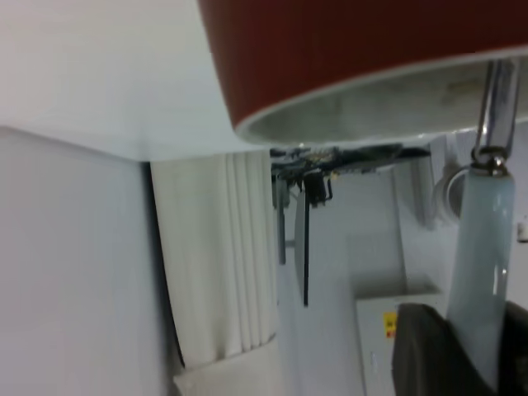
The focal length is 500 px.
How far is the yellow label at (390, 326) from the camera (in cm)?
244.0
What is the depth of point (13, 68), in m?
0.294
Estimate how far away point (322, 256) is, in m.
2.521
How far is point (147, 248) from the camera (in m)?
0.731
